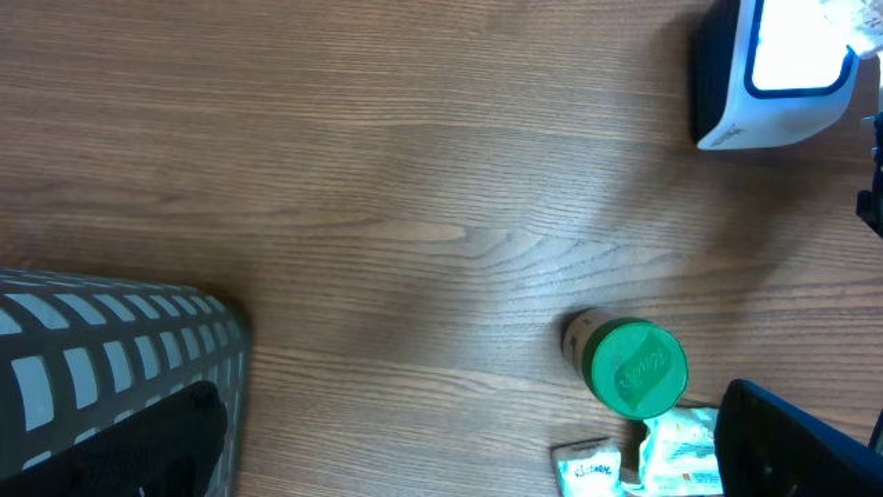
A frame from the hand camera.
the jar lid located at (636, 367) L-R distance from jaws (cm): right 12.9
finger-to-grey basket located at (112, 340) gap (cm): 18.4
forward distance from the gripper tips along the gripper's axis to the jar lid located at (636, 367) (cm): 16.2
